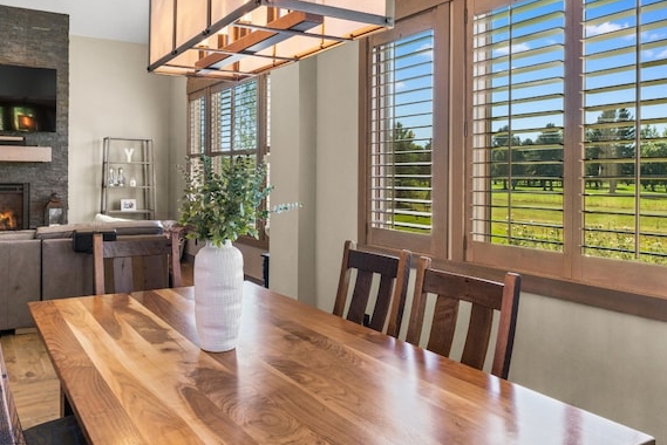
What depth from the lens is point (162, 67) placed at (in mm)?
2200

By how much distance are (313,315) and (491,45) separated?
5.11ft

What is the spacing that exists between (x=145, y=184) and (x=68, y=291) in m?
4.43

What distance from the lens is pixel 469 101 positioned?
279 centimetres

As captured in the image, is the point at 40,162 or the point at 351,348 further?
the point at 40,162

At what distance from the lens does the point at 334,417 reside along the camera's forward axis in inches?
47.2

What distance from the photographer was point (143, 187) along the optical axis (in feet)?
27.3

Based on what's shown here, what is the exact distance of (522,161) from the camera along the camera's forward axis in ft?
8.34

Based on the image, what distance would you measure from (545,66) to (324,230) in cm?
198

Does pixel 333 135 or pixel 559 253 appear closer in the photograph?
pixel 559 253

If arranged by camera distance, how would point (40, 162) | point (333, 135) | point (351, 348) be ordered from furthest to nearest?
point (40, 162)
point (333, 135)
point (351, 348)

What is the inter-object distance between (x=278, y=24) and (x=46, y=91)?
22.1ft

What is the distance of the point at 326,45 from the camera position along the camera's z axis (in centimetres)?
195

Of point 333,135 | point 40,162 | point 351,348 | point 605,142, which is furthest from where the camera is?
point 40,162

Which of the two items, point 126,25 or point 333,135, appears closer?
point 333,135

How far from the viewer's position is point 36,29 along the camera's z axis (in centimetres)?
715

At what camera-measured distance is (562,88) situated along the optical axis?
2.35m

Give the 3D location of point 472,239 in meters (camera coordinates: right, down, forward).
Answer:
(0.70, 0.09, 2.81)

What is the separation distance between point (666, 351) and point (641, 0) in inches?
50.2

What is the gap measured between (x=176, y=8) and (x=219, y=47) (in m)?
0.20

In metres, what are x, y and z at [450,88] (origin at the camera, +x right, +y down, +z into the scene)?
(0.61, -0.70, 2.88)

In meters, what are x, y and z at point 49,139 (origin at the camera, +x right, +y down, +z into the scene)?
(-3.82, -1.11, 7.30)

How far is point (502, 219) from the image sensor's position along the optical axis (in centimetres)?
266
